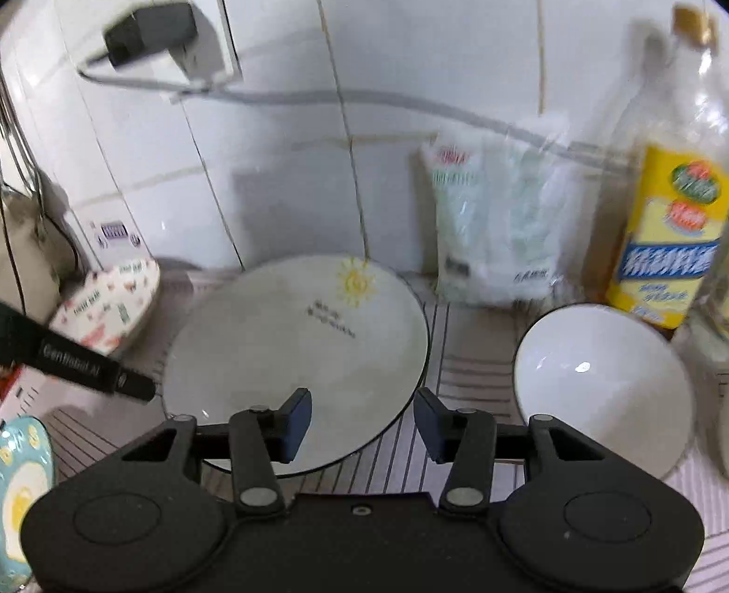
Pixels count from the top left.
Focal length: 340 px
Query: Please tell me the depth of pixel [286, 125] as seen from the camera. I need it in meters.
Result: 0.262 meters
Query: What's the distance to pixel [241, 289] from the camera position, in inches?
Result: 11.3 inches
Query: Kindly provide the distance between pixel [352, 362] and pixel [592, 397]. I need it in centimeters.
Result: 16.4 centimeters
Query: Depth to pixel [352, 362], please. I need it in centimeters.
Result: 23.9 centimeters
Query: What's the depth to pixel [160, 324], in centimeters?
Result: 31.7 centimeters
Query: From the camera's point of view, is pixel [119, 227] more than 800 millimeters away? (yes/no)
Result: no
